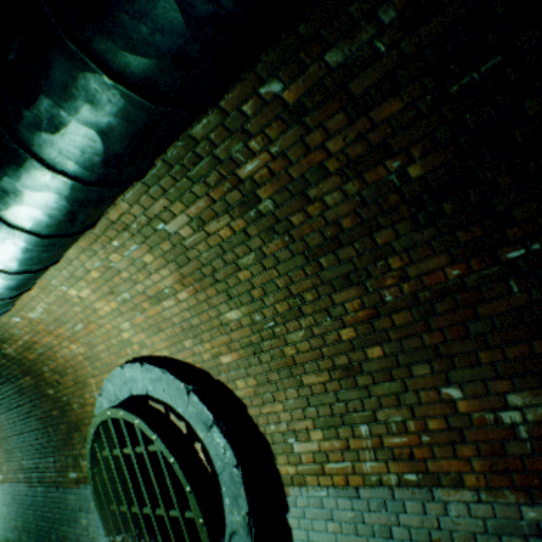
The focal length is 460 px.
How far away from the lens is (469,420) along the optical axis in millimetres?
2815

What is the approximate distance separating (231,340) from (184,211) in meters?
1.34

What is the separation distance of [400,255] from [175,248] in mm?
1887

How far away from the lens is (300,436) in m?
3.83

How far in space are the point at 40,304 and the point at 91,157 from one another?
4.50 meters

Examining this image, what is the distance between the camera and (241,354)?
422 centimetres

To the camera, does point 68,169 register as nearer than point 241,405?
Yes

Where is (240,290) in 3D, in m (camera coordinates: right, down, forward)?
(-0.26, 0.18, 3.89)

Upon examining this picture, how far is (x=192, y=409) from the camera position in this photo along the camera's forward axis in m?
4.47

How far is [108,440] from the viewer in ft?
17.5

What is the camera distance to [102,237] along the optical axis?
4043mm

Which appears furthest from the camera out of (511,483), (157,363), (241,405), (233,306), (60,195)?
(157,363)

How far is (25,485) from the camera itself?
9.38 meters

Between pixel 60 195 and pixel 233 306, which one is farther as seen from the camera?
pixel 233 306

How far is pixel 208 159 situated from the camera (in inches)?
122

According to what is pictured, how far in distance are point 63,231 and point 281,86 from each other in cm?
136

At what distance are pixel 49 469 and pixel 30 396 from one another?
151cm

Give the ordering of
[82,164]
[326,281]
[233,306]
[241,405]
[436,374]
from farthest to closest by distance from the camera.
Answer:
[241,405] → [233,306] → [326,281] → [436,374] → [82,164]

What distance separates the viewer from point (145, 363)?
500cm

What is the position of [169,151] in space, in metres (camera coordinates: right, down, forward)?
(-0.66, -0.76, 3.09)

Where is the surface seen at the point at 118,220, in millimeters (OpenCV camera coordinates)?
(-1243, -394, 3799)

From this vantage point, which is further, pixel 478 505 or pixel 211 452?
pixel 211 452

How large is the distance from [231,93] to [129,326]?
3.19m
